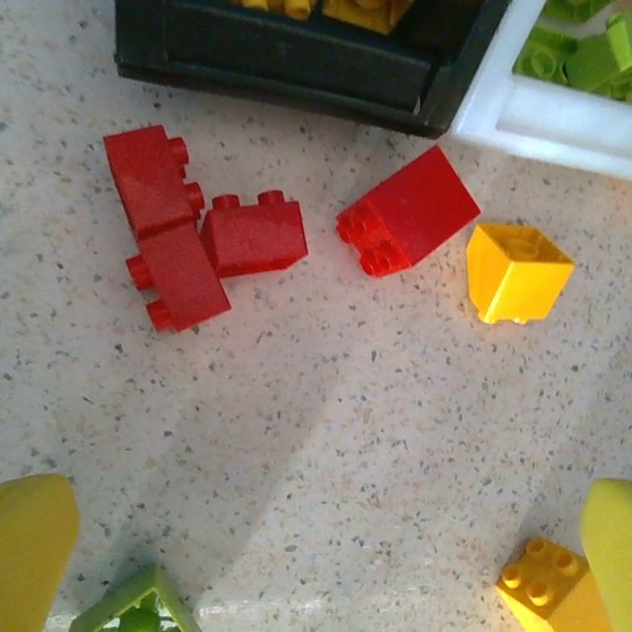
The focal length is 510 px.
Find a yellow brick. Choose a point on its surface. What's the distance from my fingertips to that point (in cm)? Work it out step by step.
Where the fingertips would meet: pixel (326, 503), depth ≈ 9.3 cm
Yellow brick: pixel (518, 270), depth ≈ 20.3 cm
Ahead = object depth − fingertip depth = 20.3 − 9.3 = 11.0 cm
Right of the fingertips ≈ 7.7 cm
Down from the fingertips ≈ -5.2 cm
Total distance = √(ahead² + right² + down²) = √(11.0² + 7.7² + (-5.2)²) = 14.4 cm
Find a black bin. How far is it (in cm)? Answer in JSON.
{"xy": [294, 59], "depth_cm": 17.2}
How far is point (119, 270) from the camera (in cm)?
18.6
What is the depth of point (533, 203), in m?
0.243
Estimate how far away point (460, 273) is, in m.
0.228
